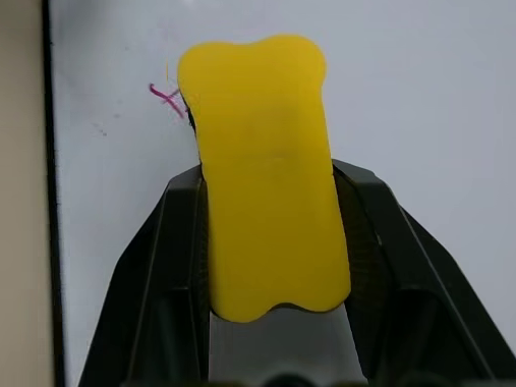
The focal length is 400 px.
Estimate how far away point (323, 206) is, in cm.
8.4
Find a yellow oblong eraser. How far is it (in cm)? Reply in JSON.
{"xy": [277, 241], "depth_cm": 8.2}
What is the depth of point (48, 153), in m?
0.153
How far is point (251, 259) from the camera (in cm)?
8.1
